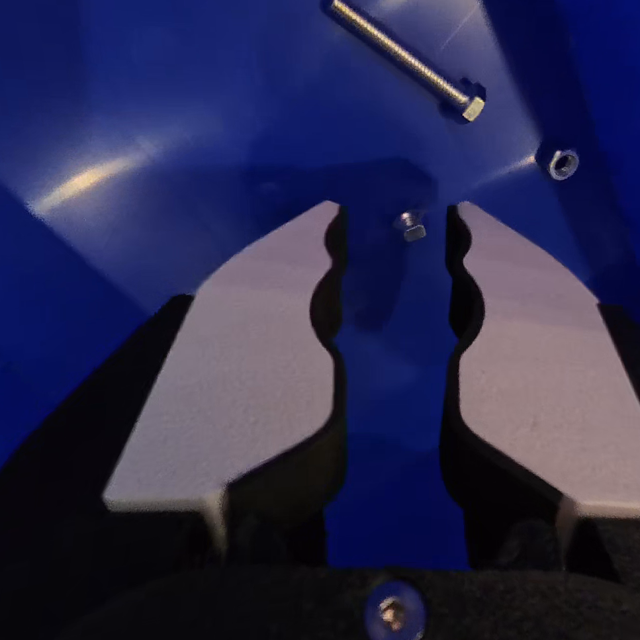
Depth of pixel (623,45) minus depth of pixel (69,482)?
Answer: 30 mm
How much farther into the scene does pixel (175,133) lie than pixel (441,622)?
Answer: 82 mm
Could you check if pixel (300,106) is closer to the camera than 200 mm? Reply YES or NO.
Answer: YES
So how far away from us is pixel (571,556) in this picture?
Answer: 66 mm
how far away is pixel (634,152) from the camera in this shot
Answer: 128 mm
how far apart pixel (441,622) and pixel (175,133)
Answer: 120 mm
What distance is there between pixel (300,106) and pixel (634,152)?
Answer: 90 mm
